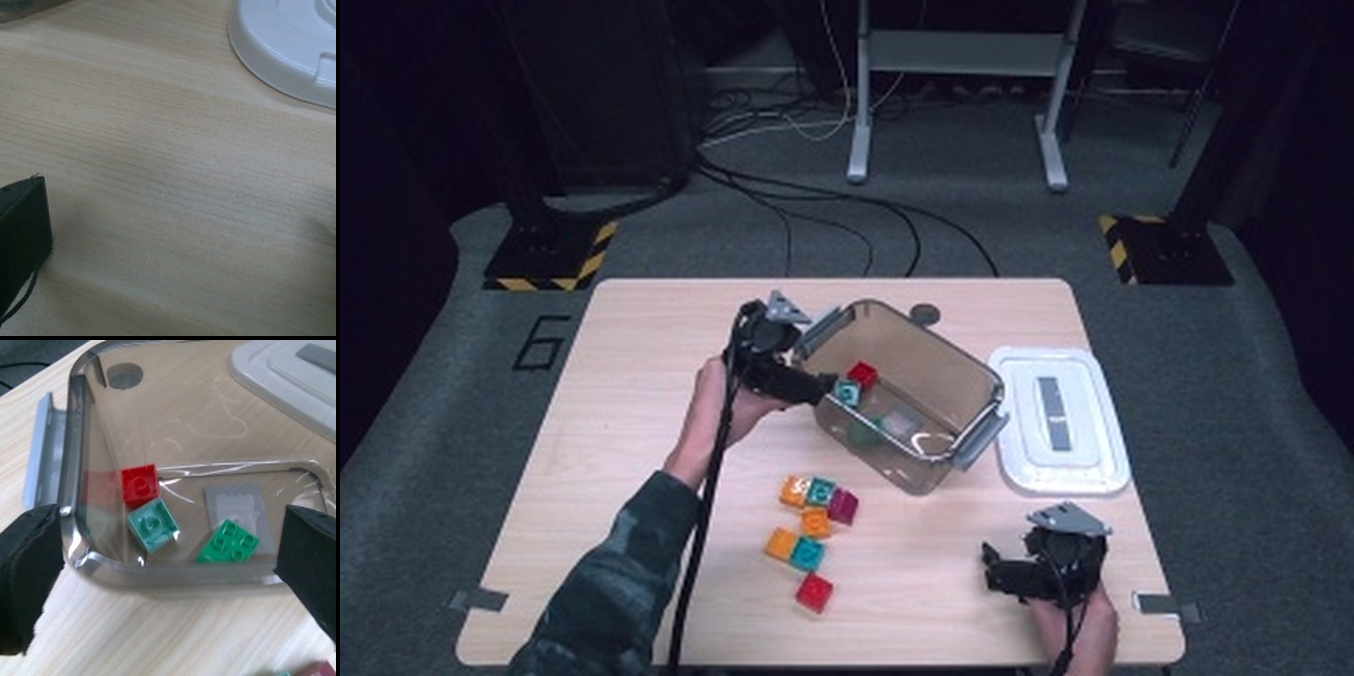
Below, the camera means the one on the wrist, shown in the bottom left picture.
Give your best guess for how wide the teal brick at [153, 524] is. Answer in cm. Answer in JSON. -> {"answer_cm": 3.4}
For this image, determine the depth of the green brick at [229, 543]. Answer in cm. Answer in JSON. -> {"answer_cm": 23.9}
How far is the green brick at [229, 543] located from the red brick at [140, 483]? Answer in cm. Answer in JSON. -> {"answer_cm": 9.2}
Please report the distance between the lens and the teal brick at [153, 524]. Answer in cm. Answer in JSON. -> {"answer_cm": 25.6}
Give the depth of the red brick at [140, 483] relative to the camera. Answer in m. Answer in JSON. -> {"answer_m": 0.271}
